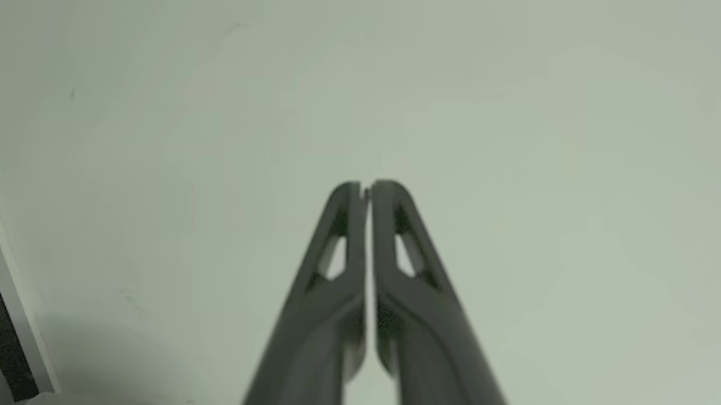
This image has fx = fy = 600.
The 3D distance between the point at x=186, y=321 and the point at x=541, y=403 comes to 51.0 cm.
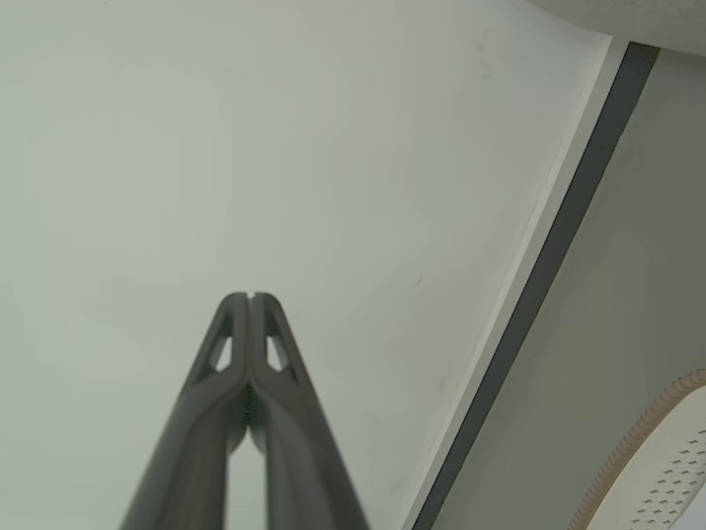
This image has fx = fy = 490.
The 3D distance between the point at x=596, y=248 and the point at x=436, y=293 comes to 20.5 cm.
